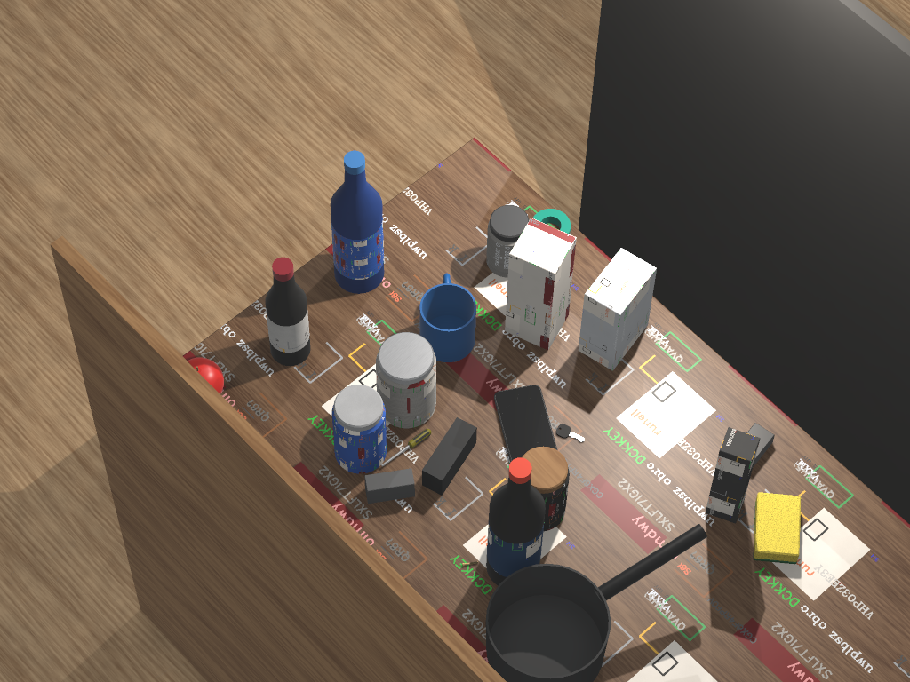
What distance is the bottle at (514,524) from the camera at? Answer in a sentence.
Answer:
It's 3.21 metres away.
Length of the straight line joining the bottle at (514,524) and point (279,192)? Tell me briefly.
Answer:
approx 1.50 metres
Can you tell how far the sponge at (777,527) is from the camera? Answer in a sentence.
Answer:
I'd say 3.40 metres.
From the camera, how far is the jar at (407,379)? Tell me briefly.
Answer:
3.38 metres from the camera.
From where this photo was taken, how far away is point (588,604)? Tell me briefly.
Answer:
About 3.33 metres from the camera.
